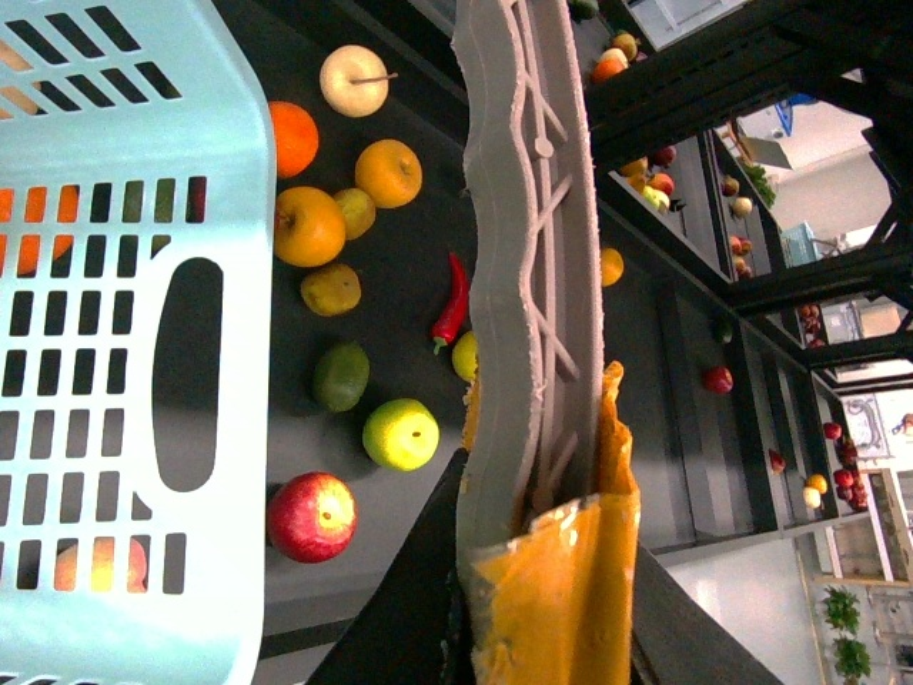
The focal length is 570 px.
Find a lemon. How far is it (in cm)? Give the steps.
Pixel: (331, 288)
Edge pixels: (307, 303), (356, 278)
Span in pixels = √((356 − 307)² + (303 − 278)²) = 55 px
Actual span ≈ 5.9 cm
Depth = focal length × actual span / span in pixels = 570 × 5.9 / 55 = 61.1 cm
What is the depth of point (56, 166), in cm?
27.4
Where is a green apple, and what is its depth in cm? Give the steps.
Pixel: (401, 434)
Edge pixels: (371, 456), (432, 415)
Span in pixels = √((432 − 371)² + (456 − 415)²) = 73 px
Actual span ≈ 7.5 cm
Depth = focal length × actual span / span in pixels = 570 × 7.5 / 73 = 58.6 cm
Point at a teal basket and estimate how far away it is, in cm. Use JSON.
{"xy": [137, 160], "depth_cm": 27.2}
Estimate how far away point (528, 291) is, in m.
0.07
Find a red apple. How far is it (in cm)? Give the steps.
Pixel: (311, 514)
Edge pixels: (312, 473), (312, 562)
Span in pixels = 562 − 473 = 89 px
Actual span ≈ 7.6 cm
Depth = focal length × actual span / span in pixels = 570 × 7.6 / 89 = 48.7 cm
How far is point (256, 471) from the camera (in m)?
0.26
